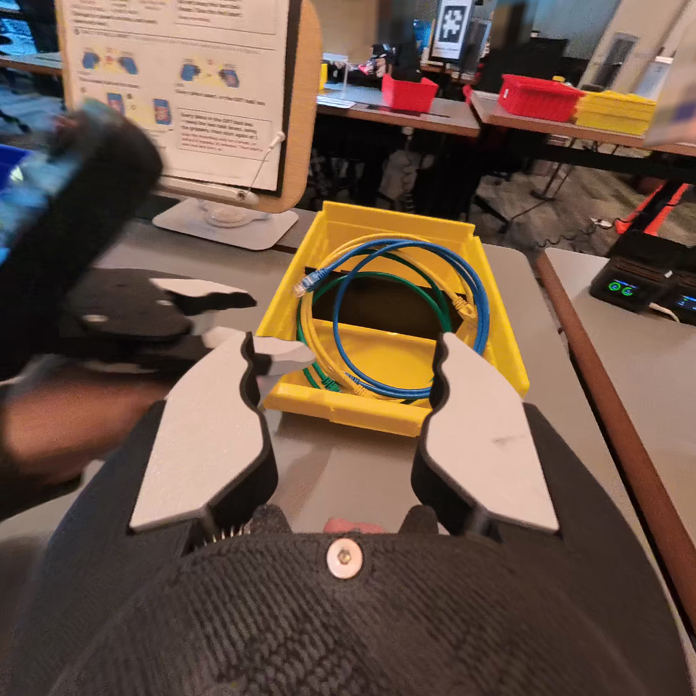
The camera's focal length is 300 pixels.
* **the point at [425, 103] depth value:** 1411 mm
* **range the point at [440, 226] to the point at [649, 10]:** 8097 mm
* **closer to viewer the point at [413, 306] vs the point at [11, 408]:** The point at [11, 408]
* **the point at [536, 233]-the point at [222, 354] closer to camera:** The point at [222, 354]
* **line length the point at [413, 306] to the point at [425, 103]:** 1551 mm
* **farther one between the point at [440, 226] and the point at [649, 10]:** The point at [649, 10]
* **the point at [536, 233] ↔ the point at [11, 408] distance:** 2909 mm
